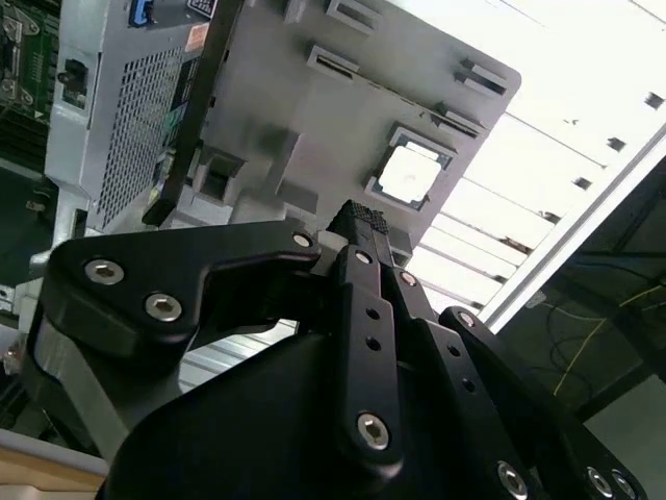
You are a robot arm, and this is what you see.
Query: What's the range from the camera to the point at [632, 270]? (Unit: feet) Leave out the unit.
Result: 4.3
Query: dist the point at [584, 358] to the point at [620, 415]? (Unit: feet) Leave out the unit.
Result: 1.0
Query: Straight-line distance, the point at [632, 270] to the point at [312, 409]? (Unit: feet) Leave out the unit.
Result: 5.2
Query: Who is nearer to the camera, the point at [416, 298] or the point at [620, 415]?
Result: point at [416, 298]
Query: what is distance of the point at [640, 416] to the camera
(Unit: feet) Leave out the unit.
Result: 5.1
